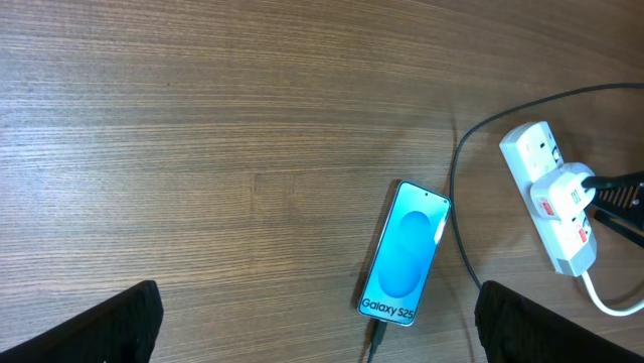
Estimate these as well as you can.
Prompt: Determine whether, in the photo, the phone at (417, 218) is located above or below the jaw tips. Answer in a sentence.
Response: The phone at (417, 218) appears above the jaw tips in the photo.

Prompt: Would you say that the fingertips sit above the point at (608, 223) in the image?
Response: No.

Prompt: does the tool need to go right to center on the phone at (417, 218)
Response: yes

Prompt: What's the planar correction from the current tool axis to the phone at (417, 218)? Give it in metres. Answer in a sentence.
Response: The alignment correction needed for the phone at (417, 218) in the gripper's own frame is 0.102 meters right and 0.116 meters down.

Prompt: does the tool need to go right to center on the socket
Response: yes

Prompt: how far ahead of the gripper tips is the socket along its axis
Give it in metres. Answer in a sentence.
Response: The remaining forward travel before the fingers are even with the socket is 0.285 meters.

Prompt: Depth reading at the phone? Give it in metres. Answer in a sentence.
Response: The range from the camera to the phone is 0.351 meters.

